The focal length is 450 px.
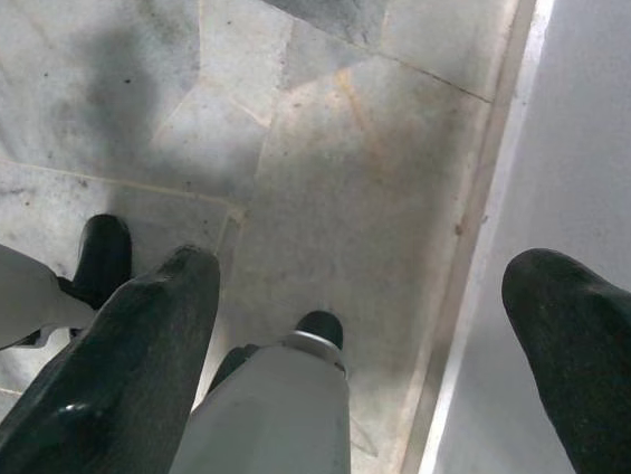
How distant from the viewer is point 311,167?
658mm

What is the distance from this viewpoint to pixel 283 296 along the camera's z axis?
65.9 cm

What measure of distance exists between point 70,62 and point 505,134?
2.000 ft

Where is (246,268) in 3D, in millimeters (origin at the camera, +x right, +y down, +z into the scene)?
(-99, 46, 656)

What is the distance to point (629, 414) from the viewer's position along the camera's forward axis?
6.3cm

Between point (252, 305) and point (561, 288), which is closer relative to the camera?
point (561, 288)

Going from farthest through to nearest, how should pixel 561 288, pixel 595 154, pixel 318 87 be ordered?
1. pixel 318 87
2. pixel 595 154
3. pixel 561 288

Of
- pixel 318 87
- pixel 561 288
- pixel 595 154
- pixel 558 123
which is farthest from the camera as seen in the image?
pixel 318 87

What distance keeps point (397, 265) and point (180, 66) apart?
1.377 feet

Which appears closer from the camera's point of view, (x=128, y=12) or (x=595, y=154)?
(x=595, y=154)

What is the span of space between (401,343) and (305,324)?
0.472ft

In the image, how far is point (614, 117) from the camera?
0.363 m

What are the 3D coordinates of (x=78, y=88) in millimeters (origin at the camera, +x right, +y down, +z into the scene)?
(-339, -211, 659)

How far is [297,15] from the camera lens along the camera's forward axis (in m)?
0.647

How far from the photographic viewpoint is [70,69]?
66.0 centimetres

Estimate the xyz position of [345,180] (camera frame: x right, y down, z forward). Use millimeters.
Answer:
(44, -80, 656)

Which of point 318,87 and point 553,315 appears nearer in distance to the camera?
point 553,315

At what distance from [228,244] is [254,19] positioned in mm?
321

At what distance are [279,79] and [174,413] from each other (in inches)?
24.67

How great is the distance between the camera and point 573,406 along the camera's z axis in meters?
0.075

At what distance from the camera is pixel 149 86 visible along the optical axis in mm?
654

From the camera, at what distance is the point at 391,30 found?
0.646m

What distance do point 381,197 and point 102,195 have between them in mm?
401
